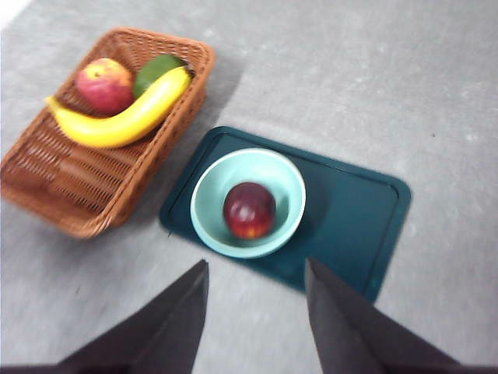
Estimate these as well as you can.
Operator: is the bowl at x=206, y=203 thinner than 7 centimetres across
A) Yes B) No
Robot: B
